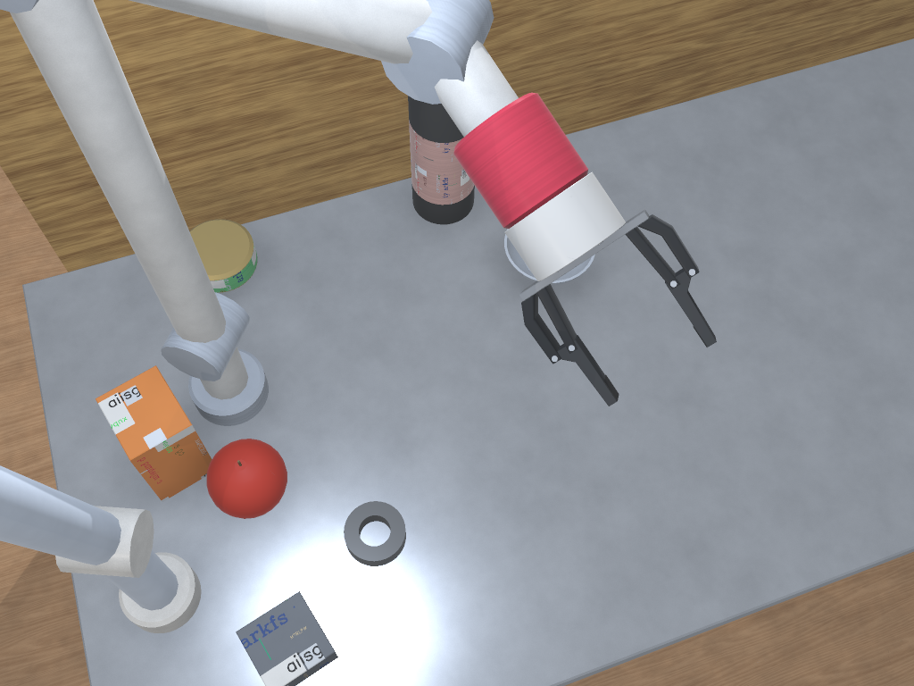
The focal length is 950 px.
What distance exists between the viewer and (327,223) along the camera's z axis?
1.159m

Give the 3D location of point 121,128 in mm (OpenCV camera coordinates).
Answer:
(-227, -145, 646)

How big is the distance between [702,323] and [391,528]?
42.1 cm

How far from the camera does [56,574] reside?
67.51 inches

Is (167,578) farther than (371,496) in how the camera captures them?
No

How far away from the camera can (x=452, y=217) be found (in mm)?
1150

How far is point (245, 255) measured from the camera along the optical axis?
1.094m

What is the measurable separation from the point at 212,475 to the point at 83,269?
0.349 metres

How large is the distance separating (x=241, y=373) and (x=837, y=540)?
2.092 feet

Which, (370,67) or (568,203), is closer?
(568,203)

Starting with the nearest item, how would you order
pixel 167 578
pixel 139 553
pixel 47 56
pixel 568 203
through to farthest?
1. pixel 47 56
2. pixel 568 203
3. pixel 139 553
4. pixel 167 578

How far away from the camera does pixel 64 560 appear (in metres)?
0.753

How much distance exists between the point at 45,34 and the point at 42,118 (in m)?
0.691

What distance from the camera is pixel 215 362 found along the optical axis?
0.903 meters

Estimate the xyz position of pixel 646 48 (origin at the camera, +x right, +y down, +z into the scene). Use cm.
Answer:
(29.4, -45.6, 148.0)

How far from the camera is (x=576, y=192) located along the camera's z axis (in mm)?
656

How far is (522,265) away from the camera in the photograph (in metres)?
1.124
